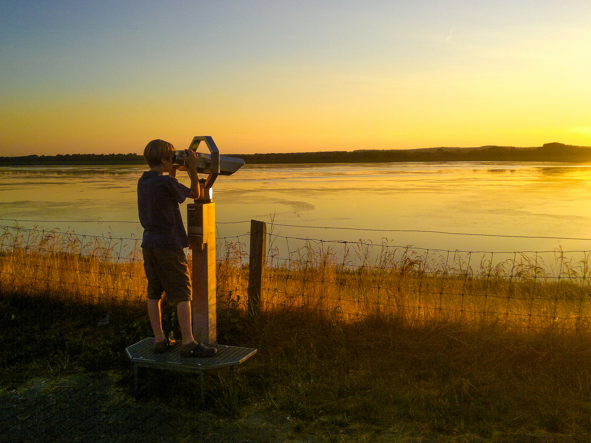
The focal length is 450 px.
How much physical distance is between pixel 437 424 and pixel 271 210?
54.8 feet

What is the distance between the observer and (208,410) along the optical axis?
11.6 ft

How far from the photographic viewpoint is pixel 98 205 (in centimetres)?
2191

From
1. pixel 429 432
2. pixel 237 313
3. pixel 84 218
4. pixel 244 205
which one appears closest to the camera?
pixel 429 432

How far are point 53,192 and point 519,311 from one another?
29.1 m

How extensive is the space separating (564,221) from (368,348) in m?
15.6

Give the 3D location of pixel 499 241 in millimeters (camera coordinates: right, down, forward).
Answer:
(6405, 639, 14250)

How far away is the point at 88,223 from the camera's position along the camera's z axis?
16.2 meters

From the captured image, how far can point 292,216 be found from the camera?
59.0 ft

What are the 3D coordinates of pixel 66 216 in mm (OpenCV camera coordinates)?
(-8958, -184, 17719)

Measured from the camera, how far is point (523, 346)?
14.8ft

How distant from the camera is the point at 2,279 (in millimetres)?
6488

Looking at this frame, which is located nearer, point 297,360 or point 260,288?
point 297,360

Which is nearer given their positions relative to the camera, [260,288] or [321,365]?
[321,365]

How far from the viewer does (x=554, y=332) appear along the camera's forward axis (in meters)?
4.80

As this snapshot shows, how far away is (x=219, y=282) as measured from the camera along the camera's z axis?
18.1 feet

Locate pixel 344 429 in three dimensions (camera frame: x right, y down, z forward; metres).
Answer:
(0.36, 1.52, 3.30)

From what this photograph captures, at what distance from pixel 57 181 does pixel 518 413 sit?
4218cm

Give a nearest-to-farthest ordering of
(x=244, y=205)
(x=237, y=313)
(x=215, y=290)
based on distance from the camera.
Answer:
(x=215, y=290) → (x=237, y=313) → (x=244, y=205)

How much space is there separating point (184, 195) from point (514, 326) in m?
3.85

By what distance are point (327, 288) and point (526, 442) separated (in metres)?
3.05

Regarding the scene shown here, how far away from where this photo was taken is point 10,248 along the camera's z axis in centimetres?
1003

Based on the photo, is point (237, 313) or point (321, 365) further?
point (237, 313)
